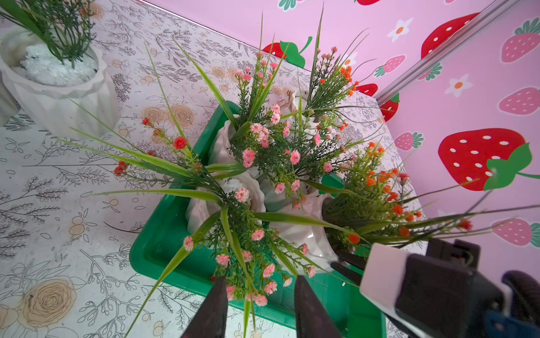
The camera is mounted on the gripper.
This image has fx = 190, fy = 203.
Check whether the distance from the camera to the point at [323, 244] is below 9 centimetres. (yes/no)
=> no
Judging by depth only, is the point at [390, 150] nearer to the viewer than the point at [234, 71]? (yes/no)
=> no
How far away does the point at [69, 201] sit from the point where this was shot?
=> 21.6 centimetres
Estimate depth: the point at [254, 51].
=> 47.8 centimetres
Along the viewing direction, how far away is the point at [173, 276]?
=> 18.7 centimetres
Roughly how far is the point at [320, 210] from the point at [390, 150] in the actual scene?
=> 57.7 centimetres
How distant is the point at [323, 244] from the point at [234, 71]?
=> 38.3 centimetres
